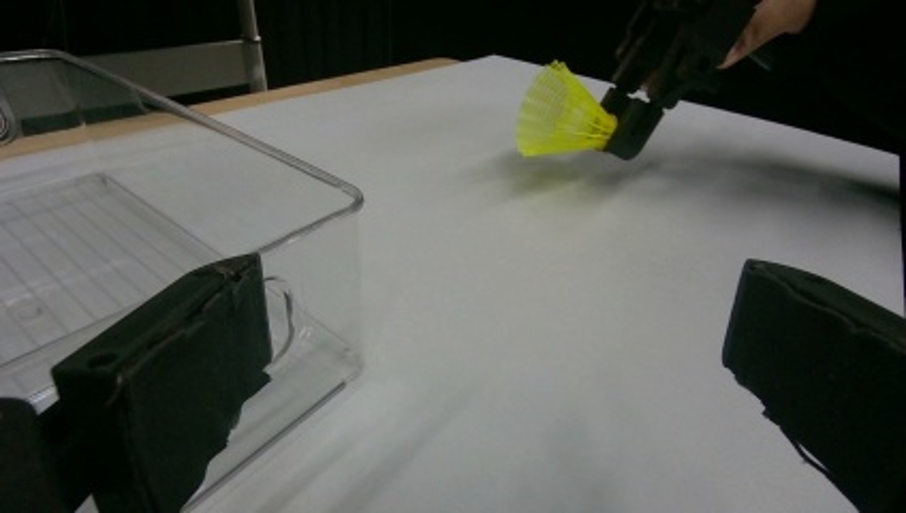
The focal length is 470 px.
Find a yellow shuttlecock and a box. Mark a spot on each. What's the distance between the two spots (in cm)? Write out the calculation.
Yellow shuttlecock: pixel (565, 122), depth ≈ 31.6 cm
Box: pixel (146, 193), depth ≈ 27.5 cm
Offset across the image ≈ 26.5 cm
Depth offset = 31.6 − 27.5 = 4.1 cm
Total distance = √(offset across the image² + depth offset²) = √(26.5² + 4.1²) = 26.8 cm
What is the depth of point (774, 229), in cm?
32.1
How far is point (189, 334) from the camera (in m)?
0.064
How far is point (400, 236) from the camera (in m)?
0.273
